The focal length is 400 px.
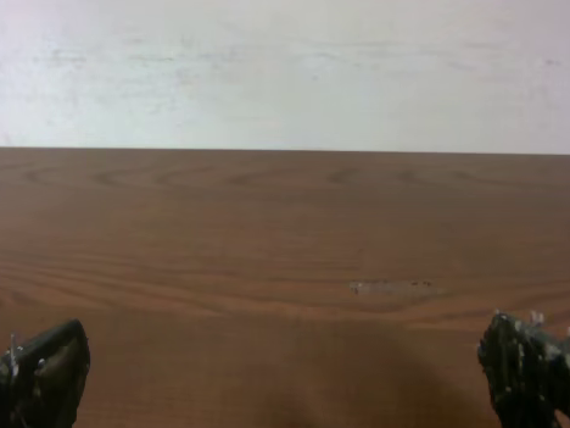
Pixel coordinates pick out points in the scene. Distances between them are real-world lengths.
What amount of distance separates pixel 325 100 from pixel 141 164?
0.285m

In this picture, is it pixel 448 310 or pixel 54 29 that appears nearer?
pixel 448 310

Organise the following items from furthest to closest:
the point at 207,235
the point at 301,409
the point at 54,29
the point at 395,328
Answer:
1. the point at 54,29
2. the point at 207,235
3. the point at 395,328
4. the point at 301,409

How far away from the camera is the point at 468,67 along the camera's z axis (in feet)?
1.730

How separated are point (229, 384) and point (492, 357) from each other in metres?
0.215

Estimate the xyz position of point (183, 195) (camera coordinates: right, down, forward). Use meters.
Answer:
(-0.129, -0.023, 0.499)

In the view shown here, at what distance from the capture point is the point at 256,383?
271mm

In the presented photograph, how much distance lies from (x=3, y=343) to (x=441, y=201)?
45.4 centimetres

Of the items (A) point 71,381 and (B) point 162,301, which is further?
(B) point 162,301

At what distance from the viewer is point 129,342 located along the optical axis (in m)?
0.304

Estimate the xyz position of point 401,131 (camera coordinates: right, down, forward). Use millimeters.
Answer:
(169, -121, 577)

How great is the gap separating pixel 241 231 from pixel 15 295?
0.719 ft

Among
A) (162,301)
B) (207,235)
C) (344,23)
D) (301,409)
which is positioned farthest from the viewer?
(344,23)

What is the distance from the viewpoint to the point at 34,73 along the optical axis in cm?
58.8

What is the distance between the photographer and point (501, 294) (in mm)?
337

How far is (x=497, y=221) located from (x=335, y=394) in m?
0.284

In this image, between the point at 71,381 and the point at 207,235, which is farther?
the point at 207,235

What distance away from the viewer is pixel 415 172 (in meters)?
0.536

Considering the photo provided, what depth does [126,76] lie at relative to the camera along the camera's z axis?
576 mm

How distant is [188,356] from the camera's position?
291mm

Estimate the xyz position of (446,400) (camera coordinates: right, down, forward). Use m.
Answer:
(0.105, 0.121, 0.257)

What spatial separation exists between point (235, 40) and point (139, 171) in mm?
227

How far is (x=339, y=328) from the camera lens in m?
0.311
